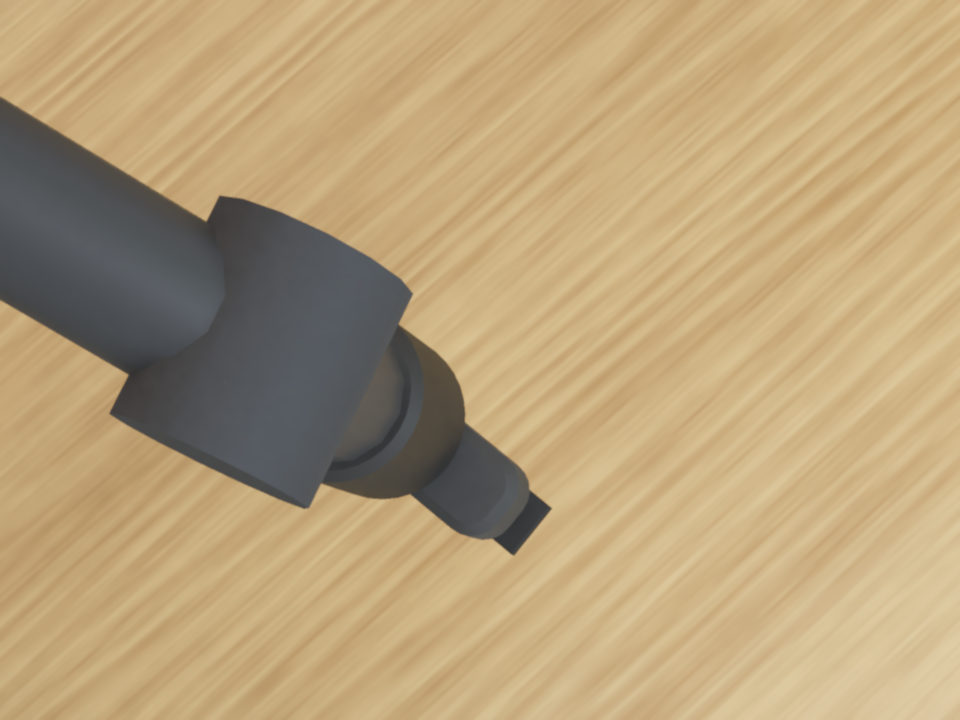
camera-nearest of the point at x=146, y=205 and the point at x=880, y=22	the point at x=146, y=205
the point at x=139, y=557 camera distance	868 mm
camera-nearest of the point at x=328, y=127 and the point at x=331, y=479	the point at x=331, y=479
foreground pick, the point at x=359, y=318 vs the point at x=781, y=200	the point at x=359, y=318
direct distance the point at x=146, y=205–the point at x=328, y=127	419 mm
